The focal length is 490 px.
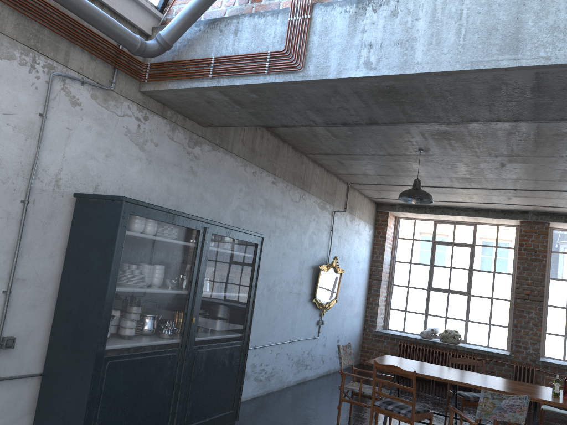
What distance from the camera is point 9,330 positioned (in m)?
3.77

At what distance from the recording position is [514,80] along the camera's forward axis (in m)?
3.47

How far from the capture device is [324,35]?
3970 millimetres

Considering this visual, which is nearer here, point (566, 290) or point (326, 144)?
point (326, 144)

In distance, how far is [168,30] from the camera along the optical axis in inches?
175

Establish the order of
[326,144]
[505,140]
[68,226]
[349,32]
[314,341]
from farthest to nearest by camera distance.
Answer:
[314,341]
[326,144]
[505,140]
[68,226]
[349,32]

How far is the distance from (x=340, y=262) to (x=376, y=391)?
14.5 ft

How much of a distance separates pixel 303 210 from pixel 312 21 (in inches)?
180

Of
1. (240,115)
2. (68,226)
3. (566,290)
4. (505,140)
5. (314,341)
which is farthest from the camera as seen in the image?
(566,290)

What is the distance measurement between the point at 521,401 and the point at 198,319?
10.9ft

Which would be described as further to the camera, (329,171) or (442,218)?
(442,218)

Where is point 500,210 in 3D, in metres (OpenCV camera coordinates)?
(4.78, -0.05, 10.83)

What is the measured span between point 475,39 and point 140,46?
110 inches

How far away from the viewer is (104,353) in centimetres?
386

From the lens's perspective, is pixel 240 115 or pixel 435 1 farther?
pixel 240 115

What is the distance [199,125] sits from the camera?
18.6 ft

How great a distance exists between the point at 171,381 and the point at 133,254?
1.36 m

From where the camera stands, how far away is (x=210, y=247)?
506 cm

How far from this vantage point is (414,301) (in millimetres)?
12170

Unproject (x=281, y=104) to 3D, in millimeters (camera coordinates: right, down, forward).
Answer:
(-24, -1016, 4632)

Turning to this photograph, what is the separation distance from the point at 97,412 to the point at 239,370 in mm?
2111

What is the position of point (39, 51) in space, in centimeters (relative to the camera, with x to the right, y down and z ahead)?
(-191, -126, 384)

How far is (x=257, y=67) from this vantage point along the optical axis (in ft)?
13.7
